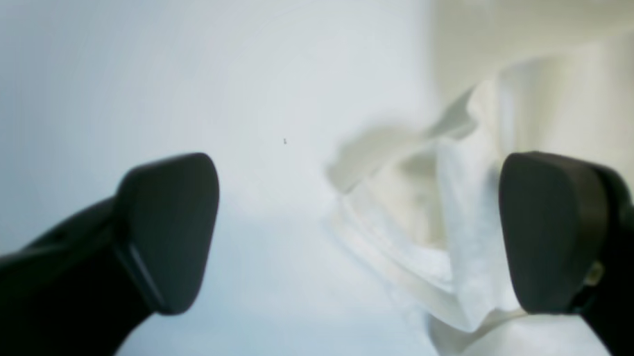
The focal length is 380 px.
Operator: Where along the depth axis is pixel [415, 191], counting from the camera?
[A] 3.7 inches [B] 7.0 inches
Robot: B
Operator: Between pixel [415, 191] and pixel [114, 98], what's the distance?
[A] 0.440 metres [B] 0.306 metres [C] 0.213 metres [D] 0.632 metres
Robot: C
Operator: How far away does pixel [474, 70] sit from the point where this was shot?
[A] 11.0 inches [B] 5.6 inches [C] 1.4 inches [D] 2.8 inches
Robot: B
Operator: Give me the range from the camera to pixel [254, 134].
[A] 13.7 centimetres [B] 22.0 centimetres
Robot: B
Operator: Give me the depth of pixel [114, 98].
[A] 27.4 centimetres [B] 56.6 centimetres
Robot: A
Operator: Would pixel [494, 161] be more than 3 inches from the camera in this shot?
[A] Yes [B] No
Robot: A
